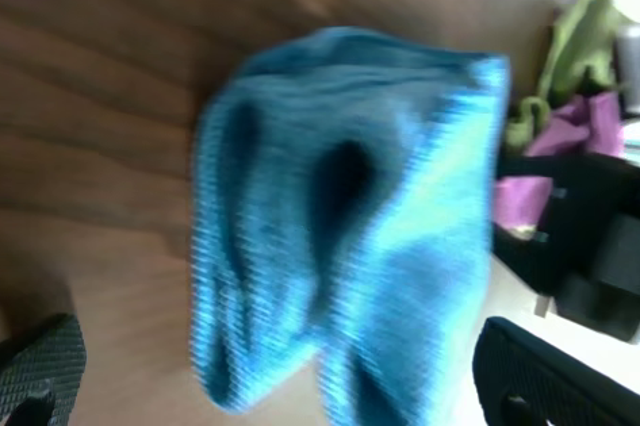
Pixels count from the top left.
> Does the distance from the fingertips to the blue cloth at pixel (348, 135), in a straight line, come to more than 3 cm? Write 1 for yes and 0 for no.
1
> How should the gripper move sideways to get away from the purple cloth at pixel (583, 130): to the left or to the right?
Left.
> If the blue cloth at pixel (348, 135) is the reference, is the purple cloth at pixel (583, 130) closer to the camera or farther away?
Farther.
